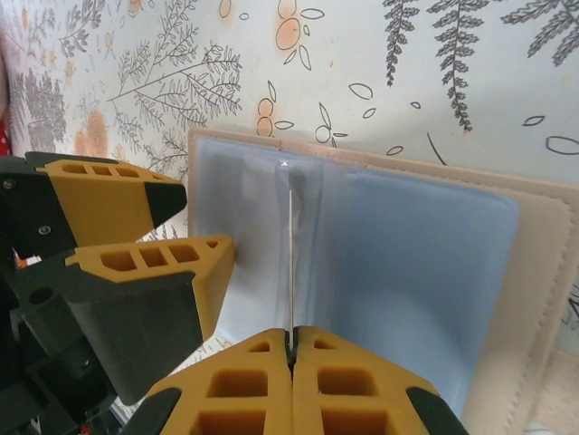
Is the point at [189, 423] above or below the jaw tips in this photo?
below
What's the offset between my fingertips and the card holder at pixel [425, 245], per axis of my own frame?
41 millimeters to the right, 15 millimeters up, 27 millimeters forward
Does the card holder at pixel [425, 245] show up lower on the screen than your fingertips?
no
